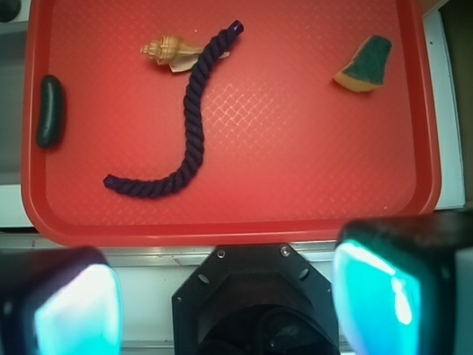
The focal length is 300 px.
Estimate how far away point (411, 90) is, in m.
0.300
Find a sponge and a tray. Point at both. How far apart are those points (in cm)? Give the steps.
Sponge: at (366, 64), depth ≈ 29.1 cm
Tray: at (316, 210), depth ≈ 29.1 cm
Difference across the image ≈ 15.4 cm
Depth difference = 29.1 − 29.1 = 0.0 cm
Distance = √(difference across the image² + depth difference²) = √(15.4² + 0.0²) = 15.4 cm
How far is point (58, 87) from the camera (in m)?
0.285
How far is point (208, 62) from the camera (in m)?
0.289
